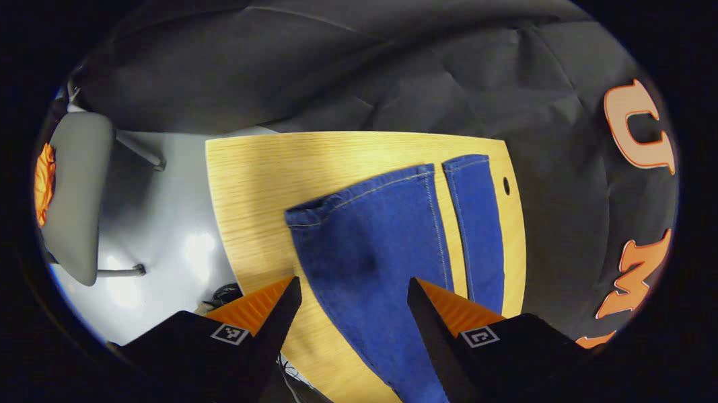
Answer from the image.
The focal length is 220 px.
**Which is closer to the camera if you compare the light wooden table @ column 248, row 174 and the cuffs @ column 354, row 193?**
The light wooden table.

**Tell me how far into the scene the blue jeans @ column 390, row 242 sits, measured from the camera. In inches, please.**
Around 8.4 inches.

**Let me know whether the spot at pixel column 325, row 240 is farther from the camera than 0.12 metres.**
Yes.

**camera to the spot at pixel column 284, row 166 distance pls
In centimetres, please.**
Around 16.8 centimetres.

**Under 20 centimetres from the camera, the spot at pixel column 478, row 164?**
No.

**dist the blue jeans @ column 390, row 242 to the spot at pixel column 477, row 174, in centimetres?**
Around 27.6 centimetres.

